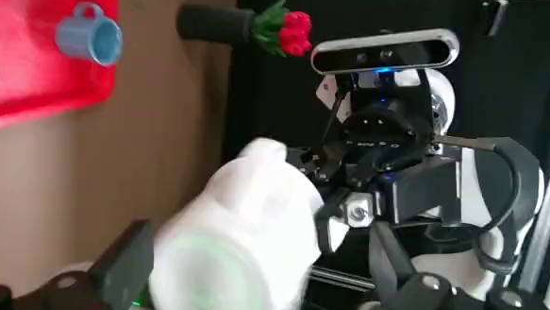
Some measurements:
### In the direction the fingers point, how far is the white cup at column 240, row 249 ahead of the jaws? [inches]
0.8 inches

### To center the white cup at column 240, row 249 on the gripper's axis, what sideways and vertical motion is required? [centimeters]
1.3 centimeters left / 2.1 centimeters down

